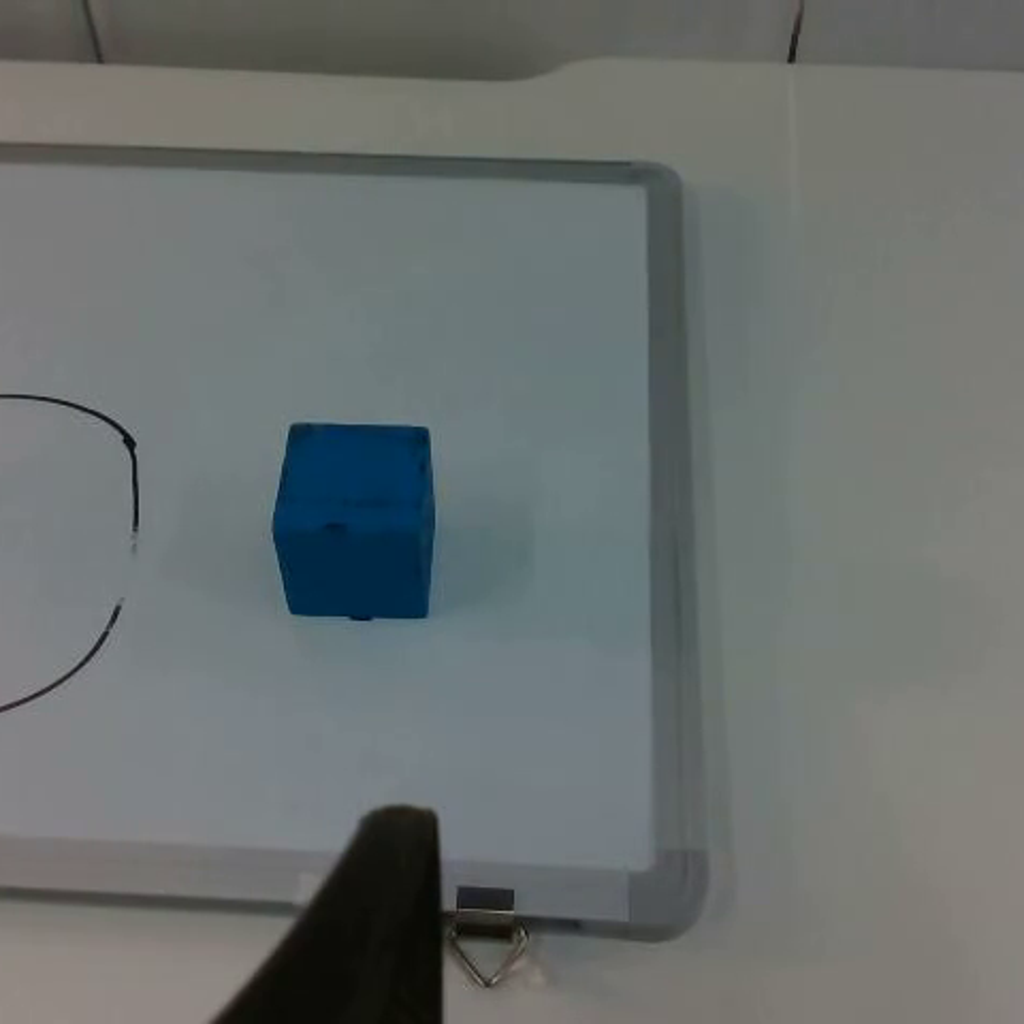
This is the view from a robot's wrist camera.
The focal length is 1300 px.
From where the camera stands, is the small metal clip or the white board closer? the small metal clip
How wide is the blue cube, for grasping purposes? 2.1 in
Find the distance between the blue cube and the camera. 16.9 in
